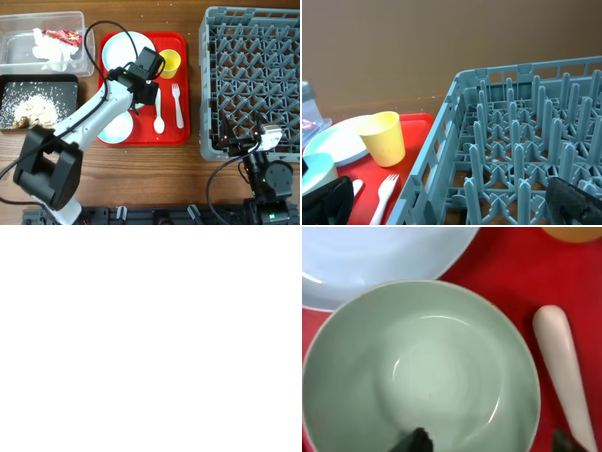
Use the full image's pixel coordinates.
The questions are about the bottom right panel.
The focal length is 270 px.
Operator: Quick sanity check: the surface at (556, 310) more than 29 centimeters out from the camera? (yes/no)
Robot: No.
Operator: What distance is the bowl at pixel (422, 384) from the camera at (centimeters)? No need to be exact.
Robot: About 18 centimeters.
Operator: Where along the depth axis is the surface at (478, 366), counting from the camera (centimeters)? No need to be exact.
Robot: About 17 centimeters.
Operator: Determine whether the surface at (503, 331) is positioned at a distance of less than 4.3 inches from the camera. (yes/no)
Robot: No.
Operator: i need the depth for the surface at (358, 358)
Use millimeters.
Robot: About 165 millimeters.
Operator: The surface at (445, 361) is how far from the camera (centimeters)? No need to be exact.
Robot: About 18 centimeters.
